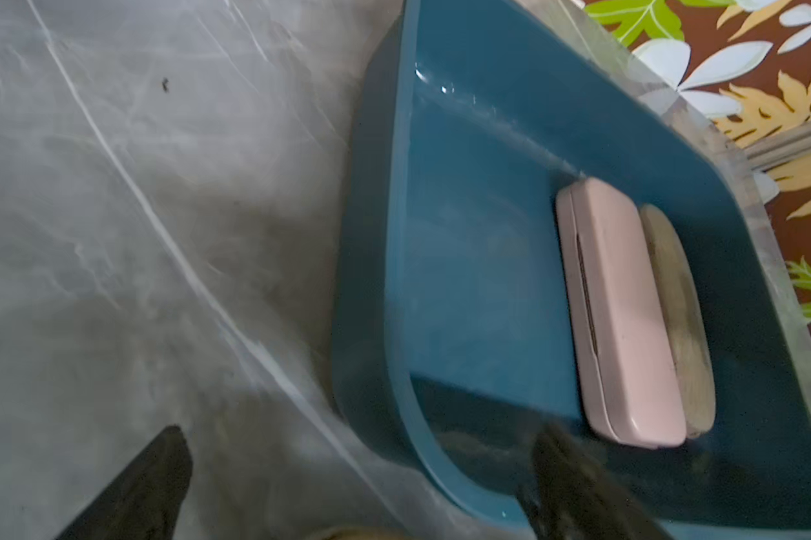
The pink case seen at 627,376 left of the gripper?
No.
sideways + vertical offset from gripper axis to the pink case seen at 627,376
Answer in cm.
Right: 16.0 centimetres, then down: 11.4 centimetres.
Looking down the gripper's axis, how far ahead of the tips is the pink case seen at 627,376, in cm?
~12.6 centimetres.
